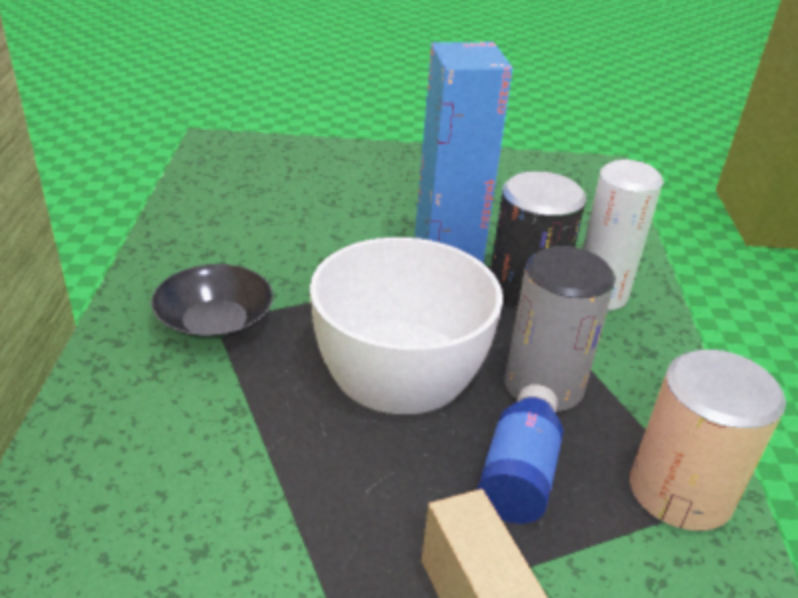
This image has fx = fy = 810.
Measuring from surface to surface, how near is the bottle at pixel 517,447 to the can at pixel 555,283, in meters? approximately 0.010 meters
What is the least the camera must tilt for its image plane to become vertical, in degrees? approximately 36 deg
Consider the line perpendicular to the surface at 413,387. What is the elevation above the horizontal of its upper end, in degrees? approximately 11 deg
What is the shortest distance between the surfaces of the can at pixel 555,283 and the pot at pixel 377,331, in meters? approximately 0.013 meters
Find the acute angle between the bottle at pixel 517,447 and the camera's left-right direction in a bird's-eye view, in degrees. approximately 73 deg
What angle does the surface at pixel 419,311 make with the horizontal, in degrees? approximately 69 deg
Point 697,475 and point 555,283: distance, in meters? approximately 0.162 meters
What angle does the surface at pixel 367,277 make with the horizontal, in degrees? approximately 82 deg
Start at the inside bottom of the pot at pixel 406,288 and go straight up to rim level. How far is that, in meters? approximately 0.077 meters
